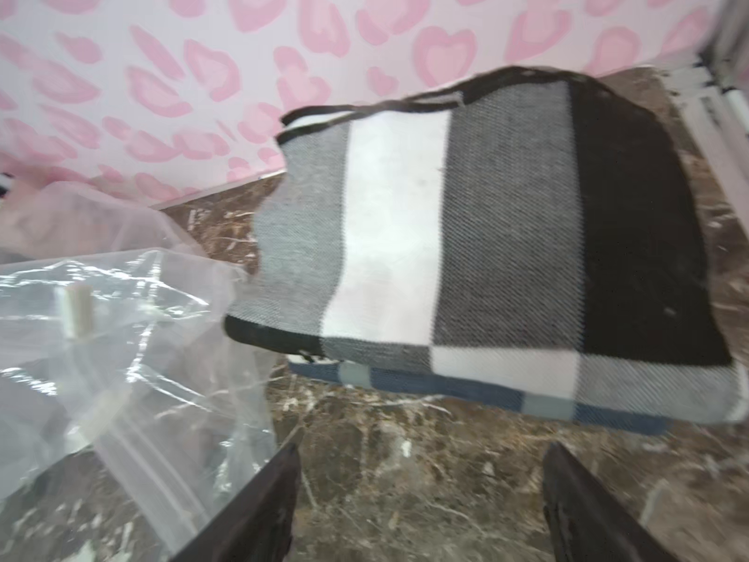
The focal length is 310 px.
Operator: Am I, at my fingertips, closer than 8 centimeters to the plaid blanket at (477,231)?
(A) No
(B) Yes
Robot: (A) No
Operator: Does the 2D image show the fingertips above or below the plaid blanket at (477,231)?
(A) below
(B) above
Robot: (A) below
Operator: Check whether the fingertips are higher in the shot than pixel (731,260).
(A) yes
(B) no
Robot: (B) no
